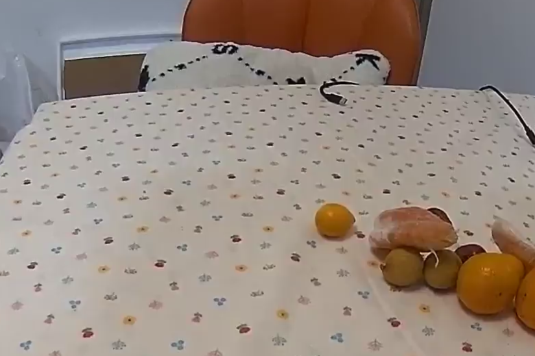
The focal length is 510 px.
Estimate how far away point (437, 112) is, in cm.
59.4
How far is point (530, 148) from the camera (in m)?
0.54
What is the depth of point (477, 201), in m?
0.42
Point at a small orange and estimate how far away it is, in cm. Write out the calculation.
Position in the image: (490, 277)
Endpoints: (484, 314), (494, 252)
Size in the image = sqrt((494 - 484)^2 + (314 - 252)^2) = 63 px
True size: about 3.8 cm
Distance = focal length * true size / size in the image = 510 * 3.8 / 63 = 30.8 cm
